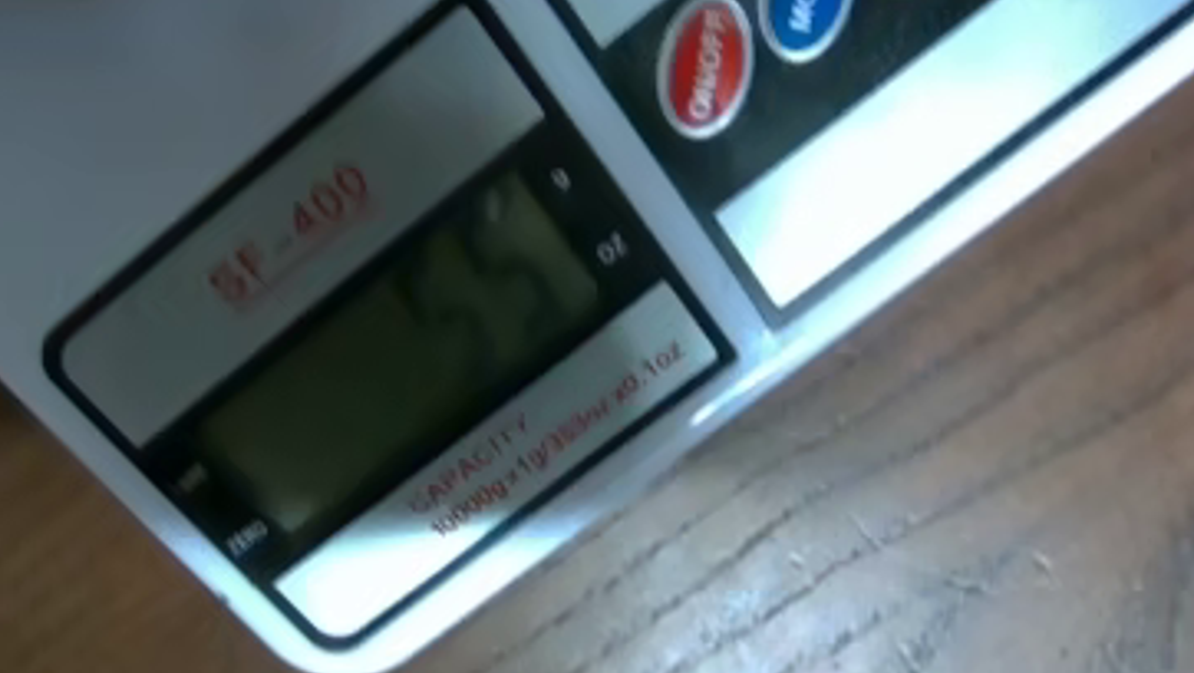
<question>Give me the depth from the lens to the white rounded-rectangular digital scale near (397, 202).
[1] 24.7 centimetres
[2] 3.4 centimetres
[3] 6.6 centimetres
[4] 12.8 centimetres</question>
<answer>4</answer>
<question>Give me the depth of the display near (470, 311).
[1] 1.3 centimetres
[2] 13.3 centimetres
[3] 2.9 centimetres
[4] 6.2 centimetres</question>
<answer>2</answer>
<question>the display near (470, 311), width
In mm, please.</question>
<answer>21 millimetres</answer>
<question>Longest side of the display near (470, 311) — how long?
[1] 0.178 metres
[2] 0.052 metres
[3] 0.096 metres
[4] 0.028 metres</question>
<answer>2</answer>
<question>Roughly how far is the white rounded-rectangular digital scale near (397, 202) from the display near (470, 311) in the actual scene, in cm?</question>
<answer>1.6 centimetres</answer>
